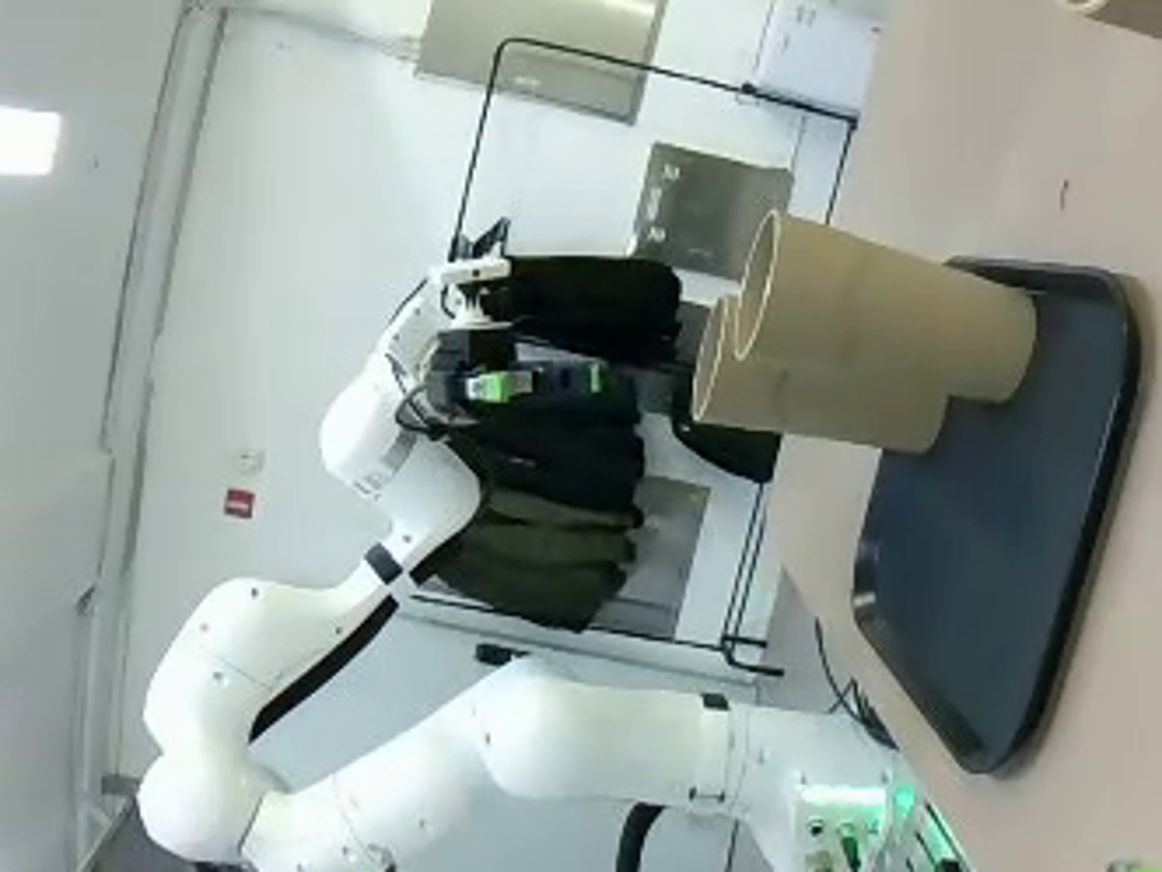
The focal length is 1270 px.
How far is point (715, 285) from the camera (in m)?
4.37
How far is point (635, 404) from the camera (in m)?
4.29
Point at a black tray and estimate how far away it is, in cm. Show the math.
Location: (978, 548)
Endpoints: (924, 716), (1064, 268)
Span in the image = √((1064 - 924)² + (716 - 268)²) = 469 px
Actual span ≈ 26.4 cm
Distance from the camera = focal length × actual span / span in the image = 1270 × 26.4 / 469 = 71.5 cm
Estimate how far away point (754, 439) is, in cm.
435.0
